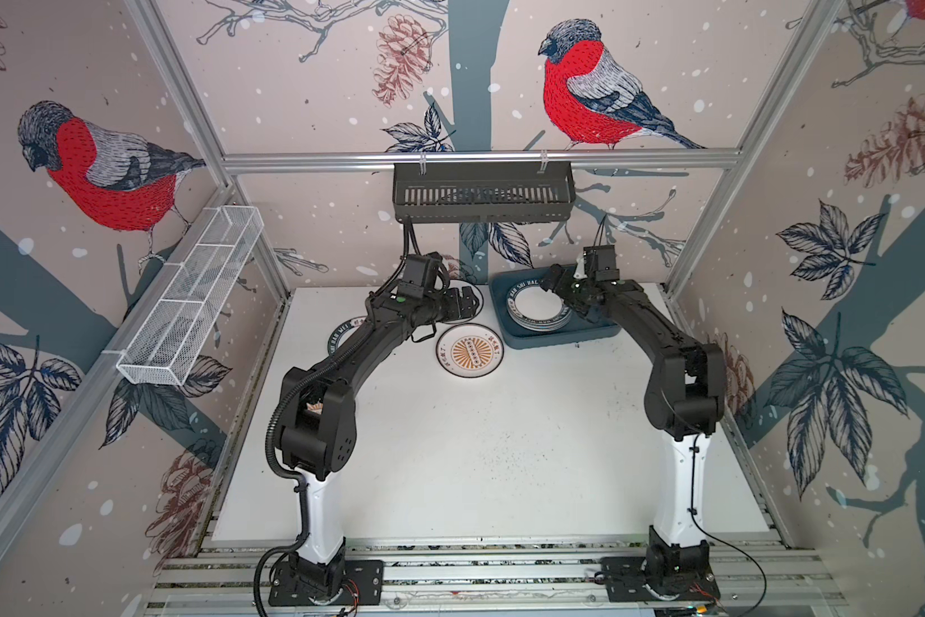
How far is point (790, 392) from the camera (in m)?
0.817
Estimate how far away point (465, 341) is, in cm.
110.2
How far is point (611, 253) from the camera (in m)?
0.818
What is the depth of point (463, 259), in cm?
119.9
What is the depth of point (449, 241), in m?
1.150
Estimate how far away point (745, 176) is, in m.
0.954
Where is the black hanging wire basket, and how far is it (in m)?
(545, 191), 0.951 m
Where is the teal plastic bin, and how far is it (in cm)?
(578, 329), 107.9 cm
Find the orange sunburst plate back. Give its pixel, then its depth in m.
(465, 350), 1.079 m
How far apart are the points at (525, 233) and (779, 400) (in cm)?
69.4
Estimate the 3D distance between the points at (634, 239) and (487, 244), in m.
0.411
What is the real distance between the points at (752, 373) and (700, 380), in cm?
43.2
